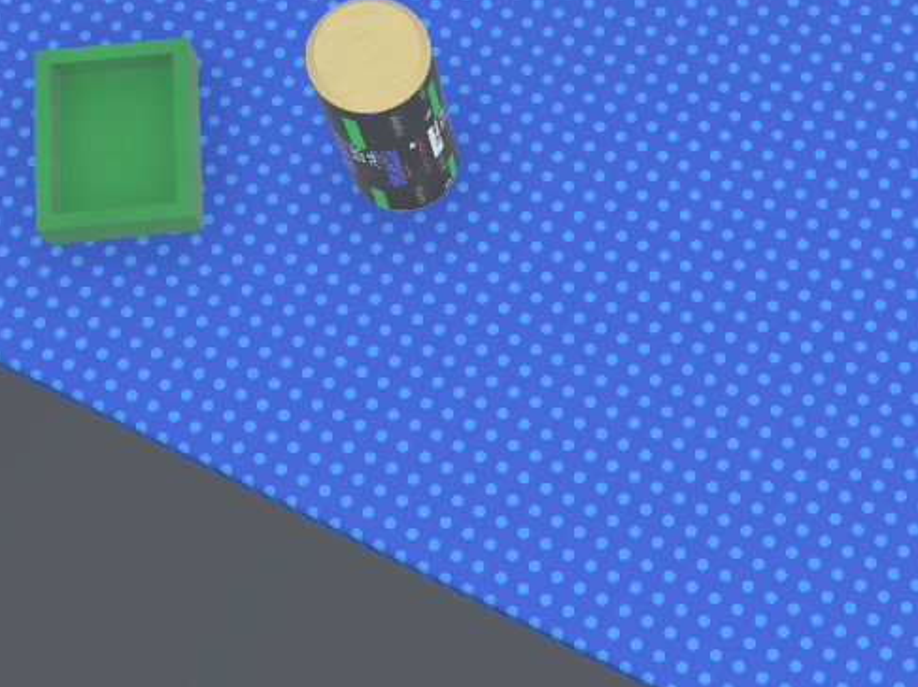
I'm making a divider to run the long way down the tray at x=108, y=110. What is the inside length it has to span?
approx. 78mm
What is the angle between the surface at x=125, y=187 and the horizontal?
approx. 0 deg
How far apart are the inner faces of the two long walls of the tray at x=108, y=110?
approx. 59mm
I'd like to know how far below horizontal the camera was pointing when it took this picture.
approx. 74 deg
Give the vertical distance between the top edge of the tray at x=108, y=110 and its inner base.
approx. 14mm
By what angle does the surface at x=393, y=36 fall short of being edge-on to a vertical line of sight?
approx. 90 deg
